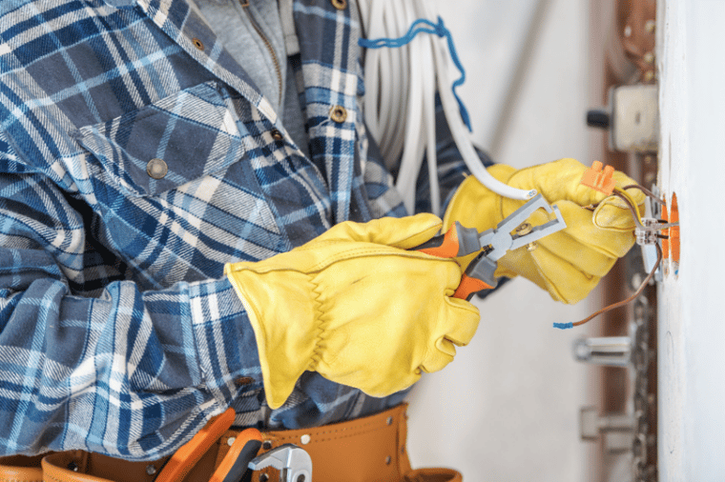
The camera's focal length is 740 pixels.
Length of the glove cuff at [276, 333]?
4.5 in.
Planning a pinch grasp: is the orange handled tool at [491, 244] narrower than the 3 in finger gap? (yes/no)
Yes.
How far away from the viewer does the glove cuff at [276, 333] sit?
24.6 in.
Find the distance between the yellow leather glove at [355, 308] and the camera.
25.2 in.
